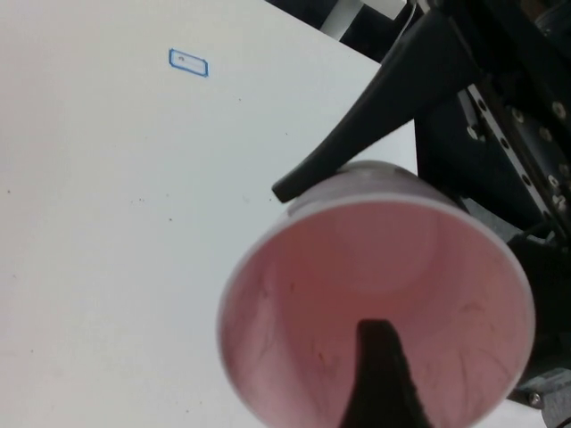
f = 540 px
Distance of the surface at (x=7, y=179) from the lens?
Around 36.8 cm.
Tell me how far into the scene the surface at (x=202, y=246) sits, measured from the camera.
I'd say 40.9 cm.
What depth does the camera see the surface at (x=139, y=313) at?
35.5 cm.
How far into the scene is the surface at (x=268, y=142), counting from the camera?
51.7 cm.
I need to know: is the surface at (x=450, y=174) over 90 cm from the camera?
Yes.
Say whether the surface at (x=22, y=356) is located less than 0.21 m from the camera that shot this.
No.
